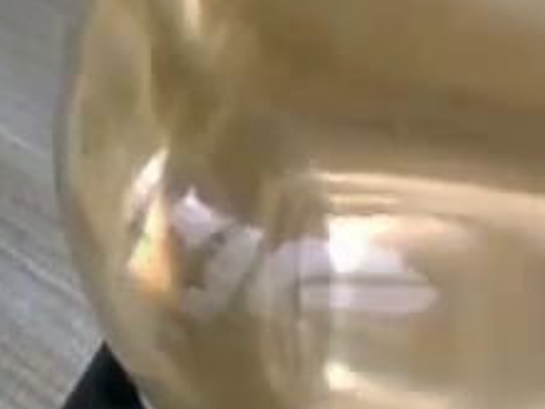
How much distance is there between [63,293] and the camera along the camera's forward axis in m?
0.219

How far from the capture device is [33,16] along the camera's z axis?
282 millimetres

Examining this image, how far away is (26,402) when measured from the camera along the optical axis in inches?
8.06

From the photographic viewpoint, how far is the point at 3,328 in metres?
0.218

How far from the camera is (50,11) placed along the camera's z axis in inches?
11.06
